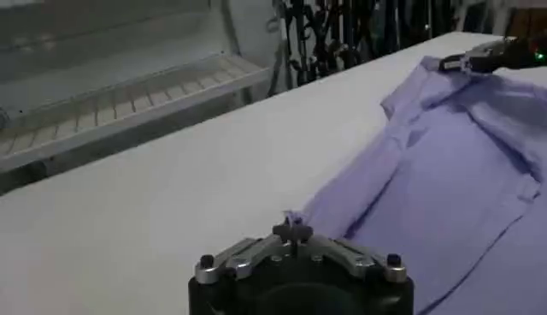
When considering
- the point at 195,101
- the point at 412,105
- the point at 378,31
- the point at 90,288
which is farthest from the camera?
the point at 378,31

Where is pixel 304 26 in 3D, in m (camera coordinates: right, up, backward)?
(0.123, 0.549, -1.146)

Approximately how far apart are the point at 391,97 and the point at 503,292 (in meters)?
0.374

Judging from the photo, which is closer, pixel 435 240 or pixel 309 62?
pixel 435 240

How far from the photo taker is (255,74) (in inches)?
39.56

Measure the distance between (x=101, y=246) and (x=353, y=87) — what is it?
55.5 cm

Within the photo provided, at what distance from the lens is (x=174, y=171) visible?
0.471 meters

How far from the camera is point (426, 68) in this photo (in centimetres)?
53.8

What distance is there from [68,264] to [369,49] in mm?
1518

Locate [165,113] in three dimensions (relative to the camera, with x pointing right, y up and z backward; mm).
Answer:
(-353, 154, -912)

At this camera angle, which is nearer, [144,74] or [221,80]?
[221,80]

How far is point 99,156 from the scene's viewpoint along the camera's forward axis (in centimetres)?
118.3

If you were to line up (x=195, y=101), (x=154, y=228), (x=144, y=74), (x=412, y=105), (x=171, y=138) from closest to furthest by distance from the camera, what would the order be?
1. (x=154, y=228)
2. (x=412, y=105)
3. (x=171, y=138)
4. (x=195, y=101)
5. (x=144, y=74)

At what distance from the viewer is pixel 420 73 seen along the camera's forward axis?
0.534 meters

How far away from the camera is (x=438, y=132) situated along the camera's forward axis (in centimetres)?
43.0

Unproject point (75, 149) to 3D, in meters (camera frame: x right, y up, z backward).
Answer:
(-0.807, 0.047, -1.135)

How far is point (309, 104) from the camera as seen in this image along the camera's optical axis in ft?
1.958

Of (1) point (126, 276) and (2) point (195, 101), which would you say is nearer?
(1) point (126, 276)

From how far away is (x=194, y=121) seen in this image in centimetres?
131.4

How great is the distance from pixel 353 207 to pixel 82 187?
0.444 m

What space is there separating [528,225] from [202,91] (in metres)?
0.879

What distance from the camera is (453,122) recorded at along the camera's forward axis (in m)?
0.444

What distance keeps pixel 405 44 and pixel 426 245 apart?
135.4cm
